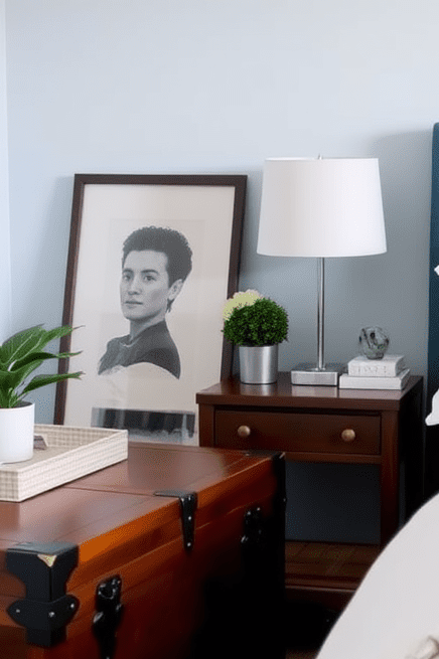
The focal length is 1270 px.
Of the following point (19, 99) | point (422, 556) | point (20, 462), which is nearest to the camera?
point (422, 556)

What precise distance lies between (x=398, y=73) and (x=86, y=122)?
3.09 ft

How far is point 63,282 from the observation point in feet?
12.7

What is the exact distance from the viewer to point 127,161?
3.77m

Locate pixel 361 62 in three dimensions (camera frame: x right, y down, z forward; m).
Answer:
(0.40, -0.74, 3.52)

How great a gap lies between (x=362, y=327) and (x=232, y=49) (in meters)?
0.87

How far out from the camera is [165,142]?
3727 millimetres

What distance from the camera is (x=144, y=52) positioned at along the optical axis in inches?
146

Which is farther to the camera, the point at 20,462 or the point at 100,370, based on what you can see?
the point at 100,370

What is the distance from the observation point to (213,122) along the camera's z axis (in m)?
3.67

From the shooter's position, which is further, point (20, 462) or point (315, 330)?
point (315, 330)

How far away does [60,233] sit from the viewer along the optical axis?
386 centimetres

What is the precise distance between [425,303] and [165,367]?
0.77 m

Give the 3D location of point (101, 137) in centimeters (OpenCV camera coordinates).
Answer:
(-35, -57, 379)

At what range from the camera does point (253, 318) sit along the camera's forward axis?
10.9 ft

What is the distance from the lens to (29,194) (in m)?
3.89

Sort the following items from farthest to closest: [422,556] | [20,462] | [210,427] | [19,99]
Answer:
[19,99]
[210,427]
[20,462]
[422,556]

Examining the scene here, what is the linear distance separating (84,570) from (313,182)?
137cm

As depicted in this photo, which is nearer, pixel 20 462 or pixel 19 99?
pixel 20 462

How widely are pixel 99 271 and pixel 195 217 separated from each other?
13.2 inches

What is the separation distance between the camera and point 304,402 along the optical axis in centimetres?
315

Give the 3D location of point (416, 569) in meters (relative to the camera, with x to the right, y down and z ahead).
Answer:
(0.25, 0.31, 1.61)

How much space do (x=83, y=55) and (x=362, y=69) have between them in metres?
0.84
